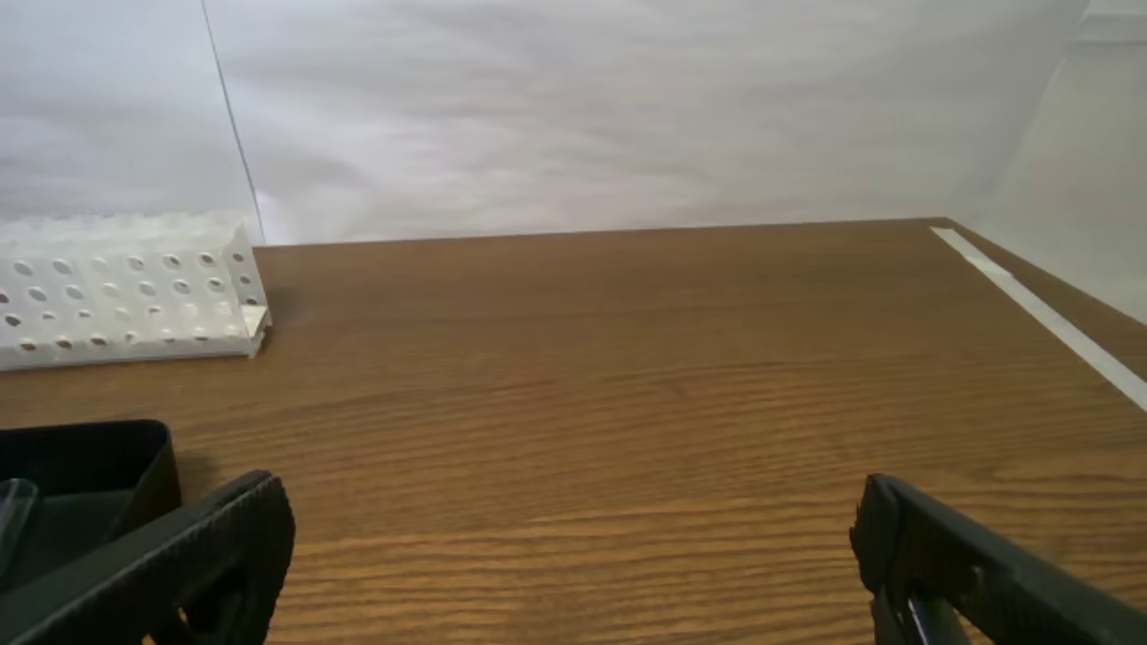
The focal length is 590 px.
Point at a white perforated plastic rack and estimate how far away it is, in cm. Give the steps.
Position in the image: (129, 287)
Edge pixels: (127, 215), (136, 358)
Apparent size = √((136 − 127)² + (358 − 215)²) = 143 px
True size ≈ 10.4 cm
Distance = focal length × true size ÷ apparent size = 590 × 10.4 ÷ 143 = 42.9 cm
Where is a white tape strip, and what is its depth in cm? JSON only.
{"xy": [1104, 364], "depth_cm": 45.2}
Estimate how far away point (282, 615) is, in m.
0.266
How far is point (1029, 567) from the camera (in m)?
0.068
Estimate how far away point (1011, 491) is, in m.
0.339
